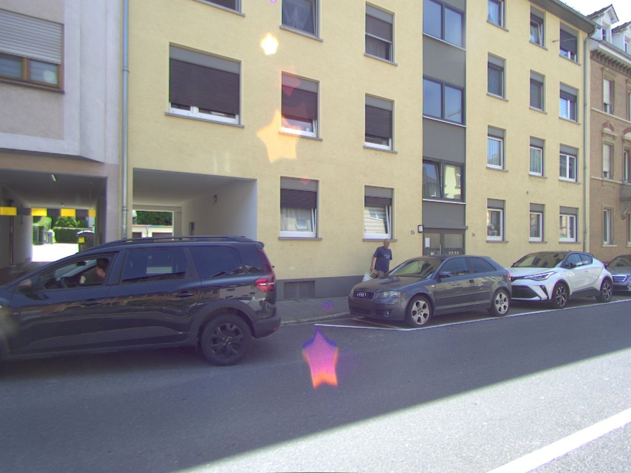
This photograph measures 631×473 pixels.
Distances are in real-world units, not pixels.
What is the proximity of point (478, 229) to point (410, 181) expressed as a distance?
12.9 ft

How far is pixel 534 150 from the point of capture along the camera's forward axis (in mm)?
17487

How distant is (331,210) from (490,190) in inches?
302

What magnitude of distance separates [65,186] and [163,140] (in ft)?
20.1

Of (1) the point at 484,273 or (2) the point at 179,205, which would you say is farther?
(2) the point at 179,205

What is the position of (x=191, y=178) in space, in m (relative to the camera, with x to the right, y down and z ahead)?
(-3.79, -1.69, 11.84)

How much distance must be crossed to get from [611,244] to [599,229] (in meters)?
1.26

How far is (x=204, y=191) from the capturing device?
46.5 ft

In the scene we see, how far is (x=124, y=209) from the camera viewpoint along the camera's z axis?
8.57 metres

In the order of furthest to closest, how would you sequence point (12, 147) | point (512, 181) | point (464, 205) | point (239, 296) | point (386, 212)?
point (512, 181) > point (464, 205) > point (386, 212) > point (12, 147) > point (239, 296)

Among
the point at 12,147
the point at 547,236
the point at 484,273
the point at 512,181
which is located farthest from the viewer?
the point at 547,236

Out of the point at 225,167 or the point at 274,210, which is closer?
the point at 225,167

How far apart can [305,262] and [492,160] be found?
9.61 metres

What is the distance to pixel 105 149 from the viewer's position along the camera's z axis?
837 centimetres

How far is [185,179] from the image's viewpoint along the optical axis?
12.1m

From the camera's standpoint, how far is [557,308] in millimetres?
9633

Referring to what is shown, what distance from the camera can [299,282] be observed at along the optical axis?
11.0 m

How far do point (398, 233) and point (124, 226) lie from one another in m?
8.17

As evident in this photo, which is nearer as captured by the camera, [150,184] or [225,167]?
[225,167]

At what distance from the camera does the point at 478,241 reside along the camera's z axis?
49.1 feet

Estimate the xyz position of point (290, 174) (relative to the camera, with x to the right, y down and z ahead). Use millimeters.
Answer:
(-690, -1648, 10803)

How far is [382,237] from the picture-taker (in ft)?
37.0

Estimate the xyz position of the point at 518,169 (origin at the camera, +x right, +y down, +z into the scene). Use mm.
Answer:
(8547, -2722, 16359)
